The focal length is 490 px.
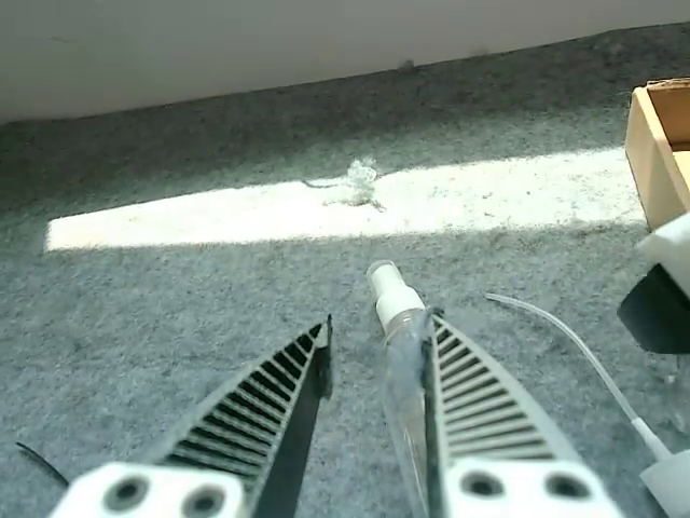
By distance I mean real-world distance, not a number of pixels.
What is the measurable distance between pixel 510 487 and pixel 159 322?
0.255 m

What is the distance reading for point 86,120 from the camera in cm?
49.6

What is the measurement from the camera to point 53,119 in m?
0.513

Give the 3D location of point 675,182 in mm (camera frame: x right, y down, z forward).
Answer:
(151, -34, 222)

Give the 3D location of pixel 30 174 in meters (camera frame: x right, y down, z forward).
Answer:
(-0.286, -0.076, 0.445)

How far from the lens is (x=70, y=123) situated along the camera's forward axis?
19.58 inches

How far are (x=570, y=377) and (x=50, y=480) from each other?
0.815ft

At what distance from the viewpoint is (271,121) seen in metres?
0.421

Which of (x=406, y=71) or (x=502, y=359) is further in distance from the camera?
(x=406, y=71)

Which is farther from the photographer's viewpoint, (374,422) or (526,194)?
(526,194)

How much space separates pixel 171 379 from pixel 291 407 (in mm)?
180

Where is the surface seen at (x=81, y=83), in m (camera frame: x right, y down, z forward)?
(-0.260, -0.172, 0.482)

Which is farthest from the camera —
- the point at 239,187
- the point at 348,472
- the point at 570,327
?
the point at 239,187

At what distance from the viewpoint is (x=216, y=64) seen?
1.485 ft

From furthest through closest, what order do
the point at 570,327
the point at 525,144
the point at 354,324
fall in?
the point at 525,144, the point at 354,324, the point at 570,327

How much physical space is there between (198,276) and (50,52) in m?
0.316

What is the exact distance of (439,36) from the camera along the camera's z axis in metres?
0.415

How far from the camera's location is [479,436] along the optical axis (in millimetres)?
90

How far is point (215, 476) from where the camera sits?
0.078m

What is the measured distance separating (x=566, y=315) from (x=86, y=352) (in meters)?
0.264

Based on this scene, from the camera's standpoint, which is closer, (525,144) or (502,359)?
(502,359)

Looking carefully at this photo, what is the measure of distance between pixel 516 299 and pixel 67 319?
0.269 meters

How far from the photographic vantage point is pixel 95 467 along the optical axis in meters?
0.234
